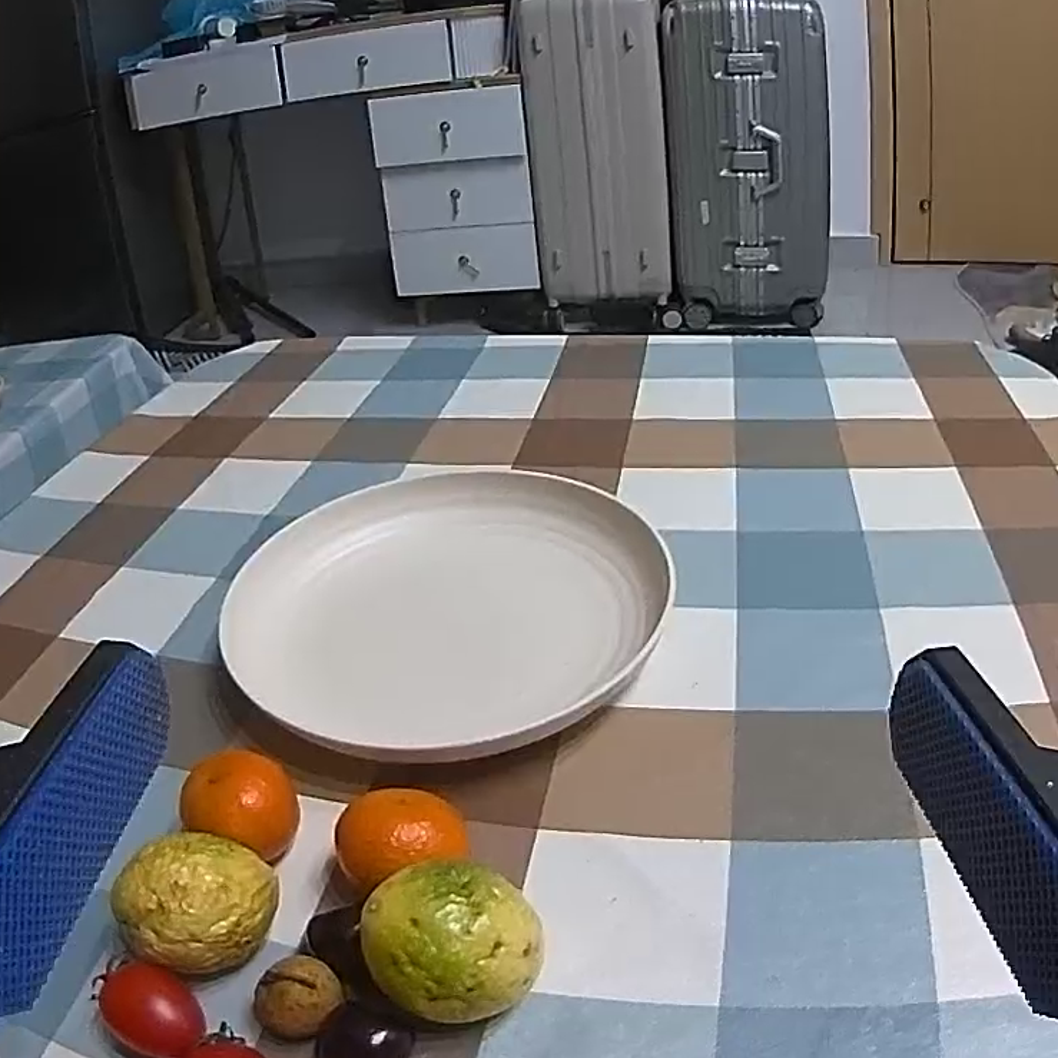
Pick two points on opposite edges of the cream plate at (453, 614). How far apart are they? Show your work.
True span ~ 20.1 cm
Opposite edges: (219, 632), (670, 600)
Span in pixels = sqrt((670 - 219)**2 + (632 - 600)**2) = 452 px
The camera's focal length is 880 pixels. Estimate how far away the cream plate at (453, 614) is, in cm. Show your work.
Distance from the camera = focal length * true span / span in pixels = 880 * 20.1 / 452 = 39.1 cm
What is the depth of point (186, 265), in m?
2.599
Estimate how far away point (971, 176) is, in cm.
251.0
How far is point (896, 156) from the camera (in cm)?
252.5
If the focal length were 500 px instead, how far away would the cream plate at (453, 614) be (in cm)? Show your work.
Distance from the camera = focal length * true span / span in pixels = 500 * 20.1 / 452 = 22.2 cm
